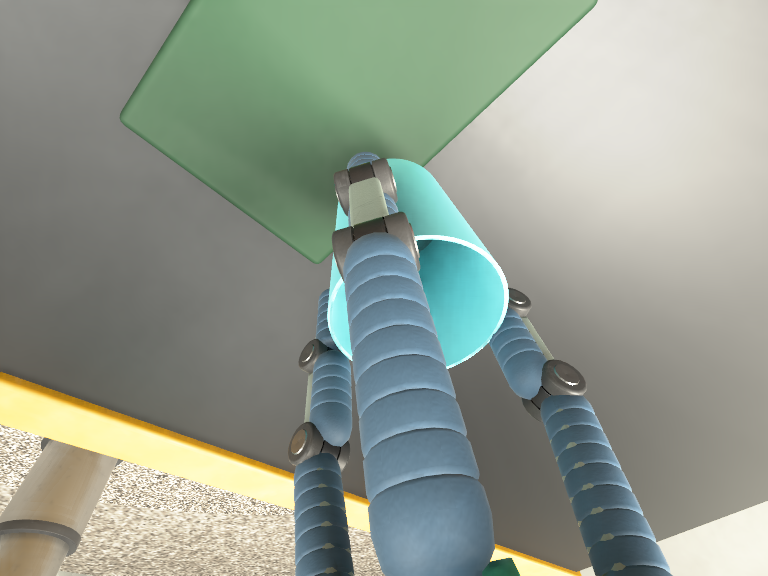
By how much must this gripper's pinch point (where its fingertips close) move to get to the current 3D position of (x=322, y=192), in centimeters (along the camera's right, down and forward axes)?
(-4.2, -4.7, 6.1)

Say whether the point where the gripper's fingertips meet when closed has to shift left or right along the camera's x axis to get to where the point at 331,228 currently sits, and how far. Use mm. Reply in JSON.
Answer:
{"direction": "left", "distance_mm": 39}

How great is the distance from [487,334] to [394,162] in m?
0.094

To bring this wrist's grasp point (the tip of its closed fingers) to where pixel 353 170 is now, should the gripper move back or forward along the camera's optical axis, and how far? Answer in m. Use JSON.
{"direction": "back", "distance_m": 0.056}

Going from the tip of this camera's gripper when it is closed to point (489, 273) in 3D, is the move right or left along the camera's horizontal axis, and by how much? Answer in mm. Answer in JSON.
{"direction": "right", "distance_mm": 37}

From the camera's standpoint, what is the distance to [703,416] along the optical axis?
46.8 cm

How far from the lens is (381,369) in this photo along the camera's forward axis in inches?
2.28

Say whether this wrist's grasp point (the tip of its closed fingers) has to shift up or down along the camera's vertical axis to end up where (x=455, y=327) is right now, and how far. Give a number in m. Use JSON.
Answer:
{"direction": "down", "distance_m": 0.029}

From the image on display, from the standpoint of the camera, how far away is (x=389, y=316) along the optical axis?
64 millimetres

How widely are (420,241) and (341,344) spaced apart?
92 mm

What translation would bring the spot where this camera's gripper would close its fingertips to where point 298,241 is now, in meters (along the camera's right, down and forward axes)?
(-0.061, -0.019, 0.080)

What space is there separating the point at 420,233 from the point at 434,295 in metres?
0.073

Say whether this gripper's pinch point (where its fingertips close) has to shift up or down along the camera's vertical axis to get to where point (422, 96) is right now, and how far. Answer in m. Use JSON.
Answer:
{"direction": "up", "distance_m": 0.093}

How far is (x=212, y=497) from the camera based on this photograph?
2138mm

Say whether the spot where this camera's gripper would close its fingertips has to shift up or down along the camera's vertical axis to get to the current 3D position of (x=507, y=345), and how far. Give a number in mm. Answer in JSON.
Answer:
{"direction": "down", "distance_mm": 33}

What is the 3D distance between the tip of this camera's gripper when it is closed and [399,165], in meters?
0.047

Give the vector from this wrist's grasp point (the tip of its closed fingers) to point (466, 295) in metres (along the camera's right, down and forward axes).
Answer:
(0.033, 0.015, -0.005)

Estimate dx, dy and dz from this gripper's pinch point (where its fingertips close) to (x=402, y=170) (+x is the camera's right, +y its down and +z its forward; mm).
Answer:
(5, -42, 0)

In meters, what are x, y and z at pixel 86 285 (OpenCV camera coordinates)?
(-0.211, -0.002, 0.271)

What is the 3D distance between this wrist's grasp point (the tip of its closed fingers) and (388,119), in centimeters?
9.2
